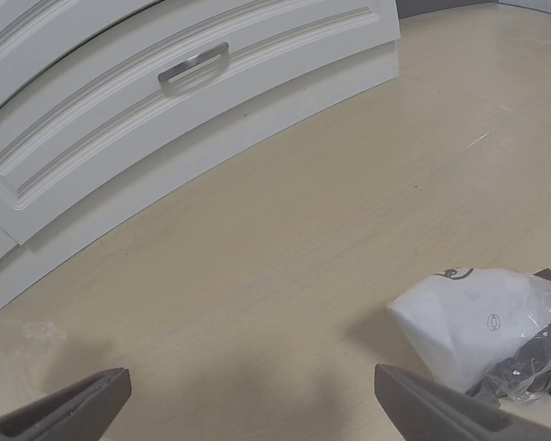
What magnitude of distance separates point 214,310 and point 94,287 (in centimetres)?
21.5

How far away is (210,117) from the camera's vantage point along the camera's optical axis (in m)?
0.386

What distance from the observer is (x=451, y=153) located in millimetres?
308

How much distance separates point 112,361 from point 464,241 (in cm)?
37.7

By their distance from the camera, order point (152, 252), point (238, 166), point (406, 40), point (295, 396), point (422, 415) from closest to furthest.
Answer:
point (422, 415), point (295, 396), point (152, 252), point (238, 166), point (406, 40)

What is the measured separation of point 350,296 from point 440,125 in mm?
307

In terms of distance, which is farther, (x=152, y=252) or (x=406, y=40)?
(x=406, y=40)

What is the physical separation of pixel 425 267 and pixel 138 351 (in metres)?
0.291

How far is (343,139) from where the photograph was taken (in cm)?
39.5

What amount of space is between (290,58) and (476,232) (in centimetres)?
35.3

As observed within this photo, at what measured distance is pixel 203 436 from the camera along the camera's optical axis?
0.165 metres

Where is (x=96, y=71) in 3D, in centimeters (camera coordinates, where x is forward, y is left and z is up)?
(27.5, 22.7, 20.0)

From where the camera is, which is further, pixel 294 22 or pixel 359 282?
pixel 294 22

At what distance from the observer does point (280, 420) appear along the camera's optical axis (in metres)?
0.164

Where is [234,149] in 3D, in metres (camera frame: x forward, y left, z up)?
(0.448, 0.069, 0.122)

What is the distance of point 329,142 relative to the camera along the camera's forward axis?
40.0cm

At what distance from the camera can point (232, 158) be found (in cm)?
45.2

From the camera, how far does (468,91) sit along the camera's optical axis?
411 mm

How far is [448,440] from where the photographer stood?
50 millimetres

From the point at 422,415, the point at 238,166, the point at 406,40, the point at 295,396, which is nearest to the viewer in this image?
the point at 422,415

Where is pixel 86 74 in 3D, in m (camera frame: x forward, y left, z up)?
(0.271, 0.239, 0.195)

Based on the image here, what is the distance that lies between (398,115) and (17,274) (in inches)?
28.92
